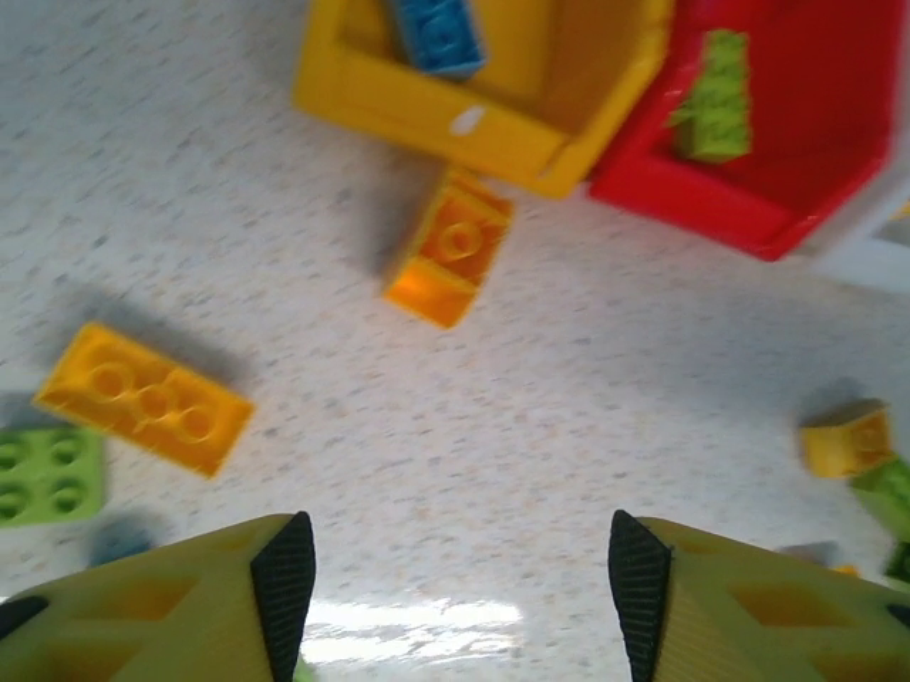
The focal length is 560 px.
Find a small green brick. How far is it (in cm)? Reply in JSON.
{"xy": [51, 468], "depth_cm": 18.4}
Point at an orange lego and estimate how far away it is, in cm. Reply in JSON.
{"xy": [115, 387], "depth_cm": 19.1}
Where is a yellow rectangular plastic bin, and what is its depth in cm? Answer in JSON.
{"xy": [570, 67], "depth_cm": 24.3}
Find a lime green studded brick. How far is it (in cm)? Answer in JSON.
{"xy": [883, 489], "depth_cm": 33.8}
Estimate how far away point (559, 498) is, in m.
0.277
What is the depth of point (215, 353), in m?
0.220
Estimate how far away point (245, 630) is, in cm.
6.9
